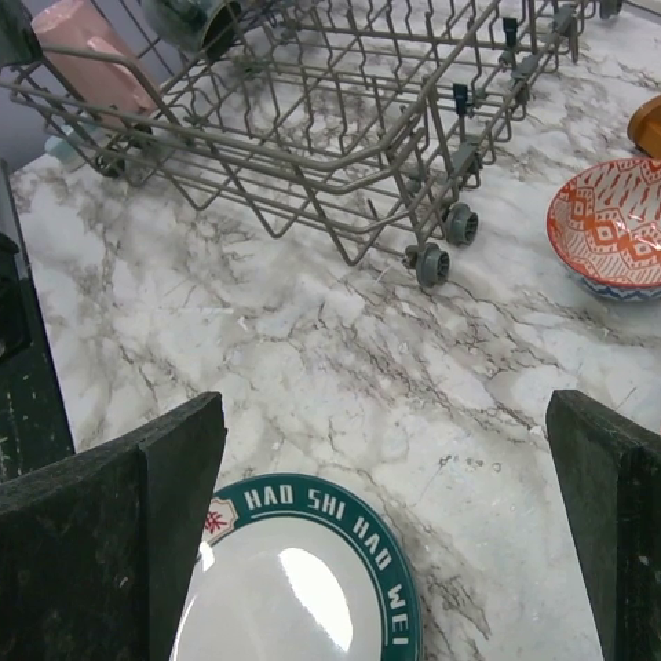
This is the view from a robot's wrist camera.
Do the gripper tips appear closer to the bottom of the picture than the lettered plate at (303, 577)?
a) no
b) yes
a) no
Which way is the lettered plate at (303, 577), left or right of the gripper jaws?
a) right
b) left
b) left
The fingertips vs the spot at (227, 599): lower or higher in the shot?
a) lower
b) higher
b) higher
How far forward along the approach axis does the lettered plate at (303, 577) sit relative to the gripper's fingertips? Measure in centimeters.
1.9 cm
